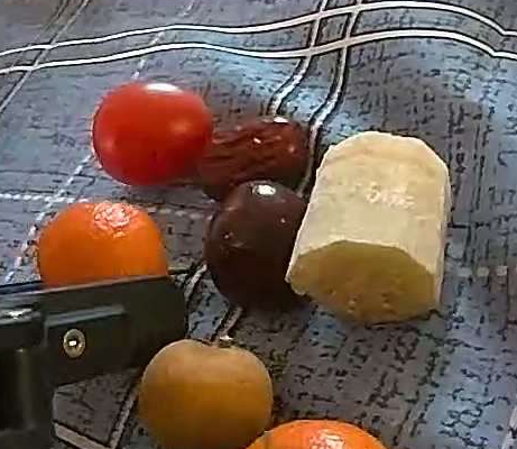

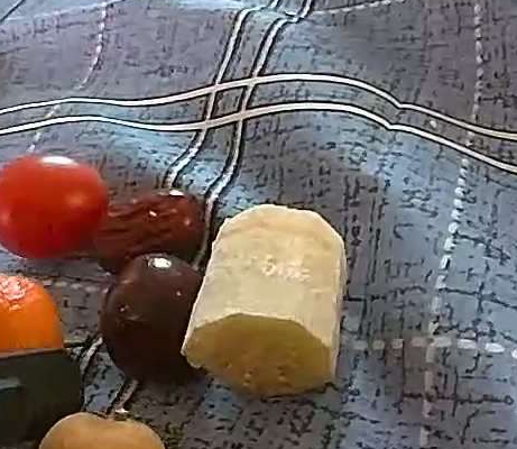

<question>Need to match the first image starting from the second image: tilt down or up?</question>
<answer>down</answer>
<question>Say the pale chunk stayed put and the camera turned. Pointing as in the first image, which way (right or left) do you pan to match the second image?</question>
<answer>right</answer>
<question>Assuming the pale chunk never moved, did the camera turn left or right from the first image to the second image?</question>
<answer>right</answer>
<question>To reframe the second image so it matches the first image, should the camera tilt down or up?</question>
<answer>down</answer>
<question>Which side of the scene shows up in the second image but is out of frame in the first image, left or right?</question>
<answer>right</answer>
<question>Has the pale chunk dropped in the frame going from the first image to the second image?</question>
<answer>yes</answer>
